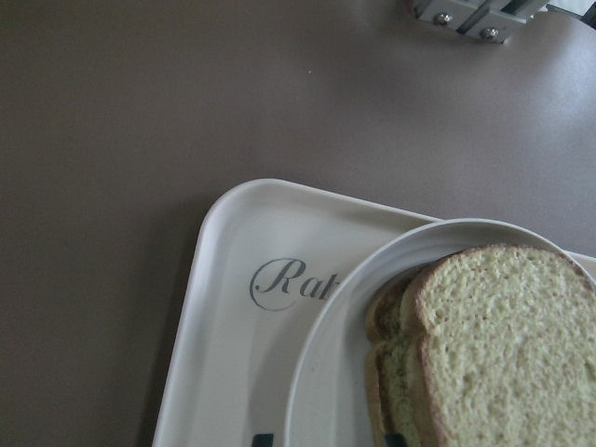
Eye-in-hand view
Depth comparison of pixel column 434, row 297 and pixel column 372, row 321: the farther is pixel column 372, row 321.
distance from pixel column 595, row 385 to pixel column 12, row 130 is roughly 274 mm
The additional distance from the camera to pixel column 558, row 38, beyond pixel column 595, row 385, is 118 mm.
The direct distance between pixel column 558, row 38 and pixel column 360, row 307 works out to 240 mm.
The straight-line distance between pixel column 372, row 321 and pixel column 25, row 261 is 157 mm.
